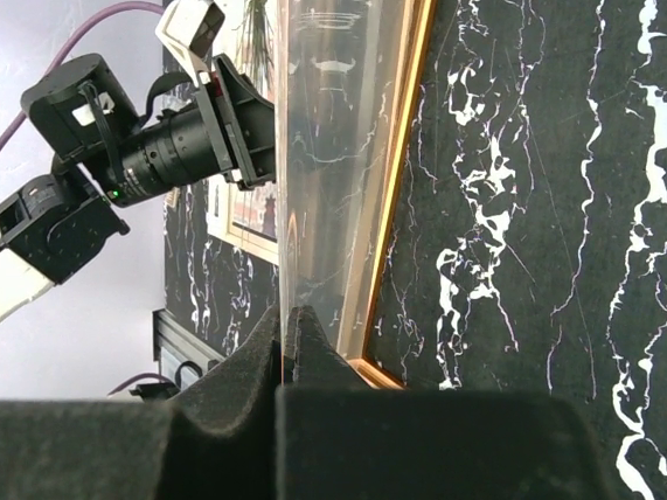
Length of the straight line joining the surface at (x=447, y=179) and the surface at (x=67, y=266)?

About 0.308 metres

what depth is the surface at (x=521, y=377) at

About 0.354 metres

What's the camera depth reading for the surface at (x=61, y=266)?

About 0.394 metres

